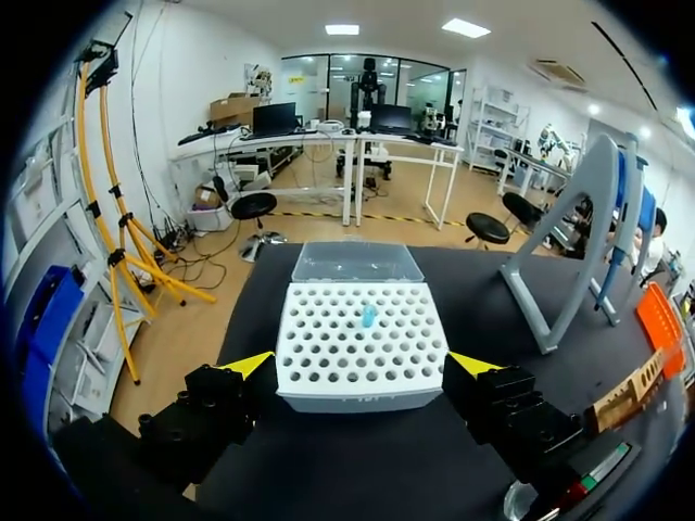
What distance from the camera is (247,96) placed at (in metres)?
2.579

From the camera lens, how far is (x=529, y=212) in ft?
3.671

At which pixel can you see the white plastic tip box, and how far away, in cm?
(357, 292), 20.4 cm

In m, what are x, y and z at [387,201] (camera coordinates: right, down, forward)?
(0.290, -0.718, 2.265)

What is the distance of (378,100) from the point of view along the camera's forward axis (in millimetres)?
2302

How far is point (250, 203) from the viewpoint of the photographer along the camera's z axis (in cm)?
134.7

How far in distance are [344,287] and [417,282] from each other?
0.070 meters

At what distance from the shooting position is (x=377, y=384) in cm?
14.1

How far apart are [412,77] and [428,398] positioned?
5.996m

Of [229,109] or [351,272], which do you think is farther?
[229,109]

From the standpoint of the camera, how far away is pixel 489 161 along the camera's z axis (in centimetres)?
359.1

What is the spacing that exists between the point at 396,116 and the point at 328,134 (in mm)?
703

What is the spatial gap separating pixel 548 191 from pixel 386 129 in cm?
460.6

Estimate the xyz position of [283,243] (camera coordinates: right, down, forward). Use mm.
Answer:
(-121, -46, 359)

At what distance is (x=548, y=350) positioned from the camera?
21.4cm

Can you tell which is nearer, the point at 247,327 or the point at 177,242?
the point at 247,327

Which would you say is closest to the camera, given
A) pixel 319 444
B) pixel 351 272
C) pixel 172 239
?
pixel 319 444

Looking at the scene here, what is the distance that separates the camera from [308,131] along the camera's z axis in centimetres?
140.9
